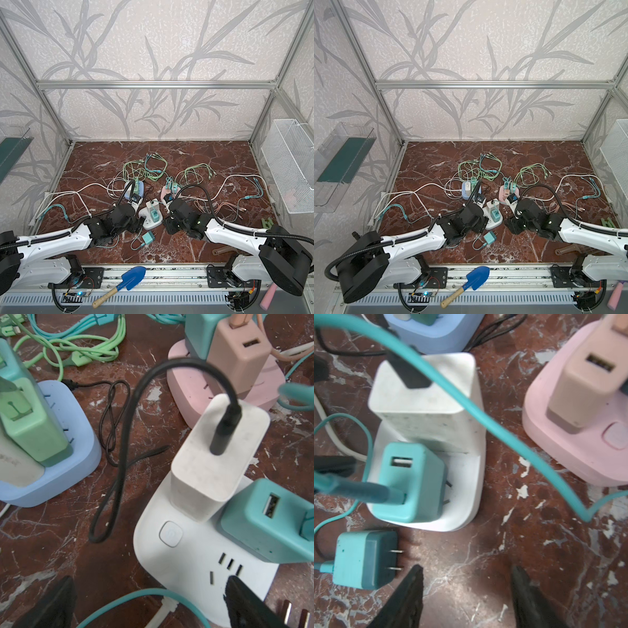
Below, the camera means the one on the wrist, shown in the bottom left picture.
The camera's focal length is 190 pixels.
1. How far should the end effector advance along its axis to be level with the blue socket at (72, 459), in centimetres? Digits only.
9
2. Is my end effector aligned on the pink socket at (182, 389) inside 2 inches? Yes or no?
No.
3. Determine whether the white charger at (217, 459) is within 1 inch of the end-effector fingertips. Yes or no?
No.
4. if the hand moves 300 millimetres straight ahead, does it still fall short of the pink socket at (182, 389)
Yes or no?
No.
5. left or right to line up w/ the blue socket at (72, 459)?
left
